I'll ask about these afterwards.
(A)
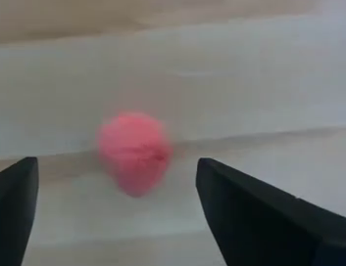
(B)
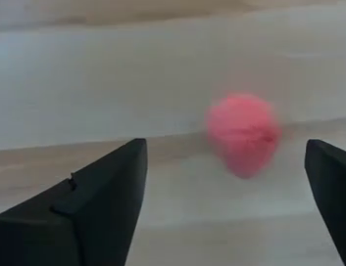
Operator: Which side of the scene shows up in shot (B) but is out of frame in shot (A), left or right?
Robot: left
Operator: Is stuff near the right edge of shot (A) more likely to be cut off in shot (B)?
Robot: yes
